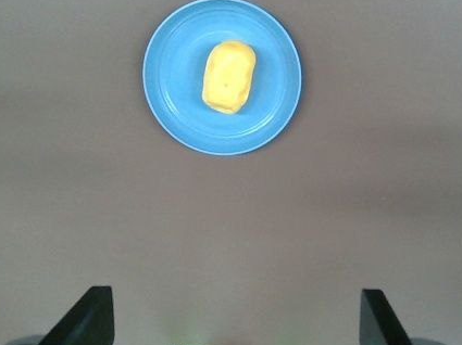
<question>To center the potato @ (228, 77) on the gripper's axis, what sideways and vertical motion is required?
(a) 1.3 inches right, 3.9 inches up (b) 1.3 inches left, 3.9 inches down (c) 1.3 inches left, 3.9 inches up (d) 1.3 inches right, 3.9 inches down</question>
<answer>(c) 1.3 inches left, 3.9 inches up</answer>
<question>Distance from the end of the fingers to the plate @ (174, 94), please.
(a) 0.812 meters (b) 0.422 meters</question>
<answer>(b) 0.422 meters</answer>
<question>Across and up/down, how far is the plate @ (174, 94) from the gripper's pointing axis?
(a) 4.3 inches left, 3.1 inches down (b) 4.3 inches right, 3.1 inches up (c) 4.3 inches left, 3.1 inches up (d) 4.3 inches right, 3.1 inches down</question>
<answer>(c) 4.3 inches left, 3.1 inches up</answer>
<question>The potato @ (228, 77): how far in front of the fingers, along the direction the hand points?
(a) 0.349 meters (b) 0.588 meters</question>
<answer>(a) 0.349 meters</answer>
